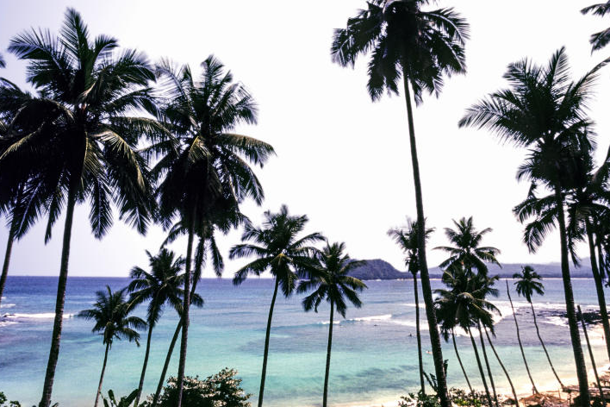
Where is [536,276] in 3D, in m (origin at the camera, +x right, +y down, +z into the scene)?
(17.06, 5.37, 25.42)

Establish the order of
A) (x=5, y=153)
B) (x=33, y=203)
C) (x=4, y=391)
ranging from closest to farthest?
(x=5, y=153) < (x=33, y=203) < (x=4, y=391)

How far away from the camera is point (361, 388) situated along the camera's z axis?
113ft

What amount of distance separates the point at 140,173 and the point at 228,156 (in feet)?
14.8

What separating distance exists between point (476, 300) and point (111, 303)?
2282 centimetres

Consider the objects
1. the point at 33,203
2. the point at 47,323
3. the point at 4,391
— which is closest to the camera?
the point at 33,203

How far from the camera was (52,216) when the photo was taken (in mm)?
10458

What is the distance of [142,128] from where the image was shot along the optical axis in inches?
429

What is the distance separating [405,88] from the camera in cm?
1121

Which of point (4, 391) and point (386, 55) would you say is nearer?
point (386, 55)

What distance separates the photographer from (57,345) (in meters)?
9.05

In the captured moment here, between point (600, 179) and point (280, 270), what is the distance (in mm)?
13738

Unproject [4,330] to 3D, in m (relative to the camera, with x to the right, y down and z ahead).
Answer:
(-52.17, 21.98, 55.34)

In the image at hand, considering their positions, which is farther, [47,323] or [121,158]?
[47,323]

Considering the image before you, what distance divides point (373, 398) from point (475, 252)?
18501 millimetres

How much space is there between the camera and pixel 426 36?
435 inches

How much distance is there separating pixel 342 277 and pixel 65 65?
16.8 meters

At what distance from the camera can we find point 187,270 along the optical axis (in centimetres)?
1317

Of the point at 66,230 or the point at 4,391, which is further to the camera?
the point at 4,391

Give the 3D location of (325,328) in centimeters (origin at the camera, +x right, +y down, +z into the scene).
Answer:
(408, 2670, 7125)

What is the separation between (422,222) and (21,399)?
3634 cm

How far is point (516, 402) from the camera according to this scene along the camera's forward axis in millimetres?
25422

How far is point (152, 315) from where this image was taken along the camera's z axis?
2060 cm
